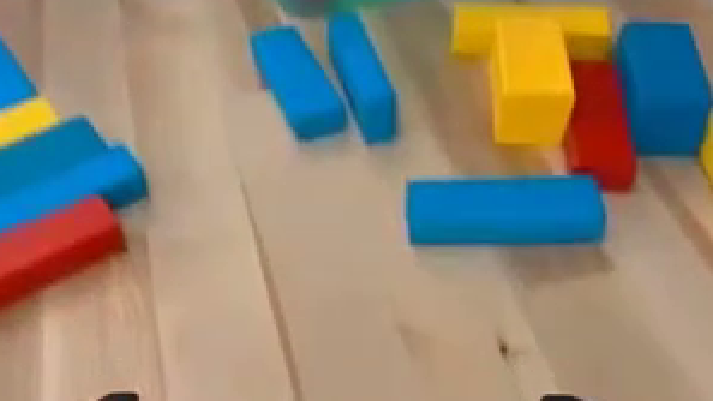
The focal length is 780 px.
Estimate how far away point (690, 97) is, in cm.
31.8
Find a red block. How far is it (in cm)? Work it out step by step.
Pixel: (8, 267)
Opposite edges: (13, 231), (40, 287)
Apparent size = sqrt((40 - 13)^2 + (287 - 231)^2) = 62 px
Actual size ≈ 2.6 cm
Depth = focal length * actual size / apparent size = 780 * 2.6 / 62 = 32.7 cm
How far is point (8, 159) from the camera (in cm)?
34.3
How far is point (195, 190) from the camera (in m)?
0.344
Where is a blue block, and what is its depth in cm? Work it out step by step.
Pixel: (519, 210)
Opposite edges: (406, 210), (603, 210)
Apparent size = 603 - 406 = 197 px
Actual size ≈ 7.5 cm
Depth = focal length * actual size / apparent size = 780 * 7.5 / 197 = 29.7 cm
